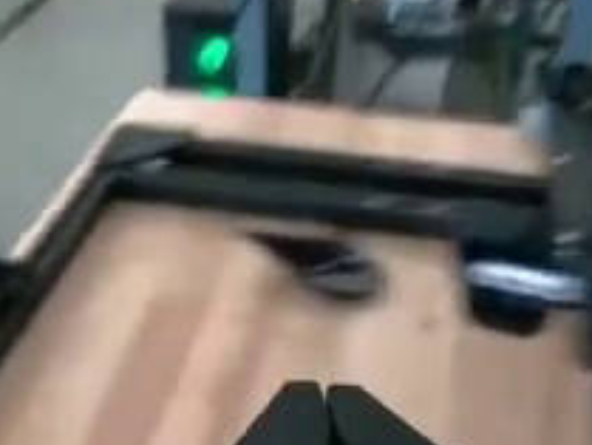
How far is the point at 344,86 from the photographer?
8.274 feet

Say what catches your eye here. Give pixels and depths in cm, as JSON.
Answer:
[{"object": "small plate", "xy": [318, 267], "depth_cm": 58.6}]

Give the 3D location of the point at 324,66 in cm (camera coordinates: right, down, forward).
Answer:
(7.0, -39.6, 238.8)

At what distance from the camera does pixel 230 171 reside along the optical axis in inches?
26.51

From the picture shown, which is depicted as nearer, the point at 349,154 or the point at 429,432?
the point at 429,432

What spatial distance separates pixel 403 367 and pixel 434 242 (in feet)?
0.441

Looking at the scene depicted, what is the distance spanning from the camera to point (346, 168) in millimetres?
667

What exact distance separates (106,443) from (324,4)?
2.109 m

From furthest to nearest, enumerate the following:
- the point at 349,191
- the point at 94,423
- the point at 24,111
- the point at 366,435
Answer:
the point at 24,111 → the point at 349,191 → the point at 94,423 → the point at 366,435

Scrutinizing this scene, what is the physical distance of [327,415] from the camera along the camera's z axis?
0.094 metres

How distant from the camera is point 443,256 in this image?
0.608m

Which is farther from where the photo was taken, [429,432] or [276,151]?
[276,151]

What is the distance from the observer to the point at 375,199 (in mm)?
636

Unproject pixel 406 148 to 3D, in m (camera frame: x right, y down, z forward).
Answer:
(0.084, -0.056, 0.714)

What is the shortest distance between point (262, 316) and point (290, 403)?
0.448 m

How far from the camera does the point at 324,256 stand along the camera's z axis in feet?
1.956

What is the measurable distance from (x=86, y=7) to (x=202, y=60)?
1553 mm

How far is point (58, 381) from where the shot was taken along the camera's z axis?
48.8 cm
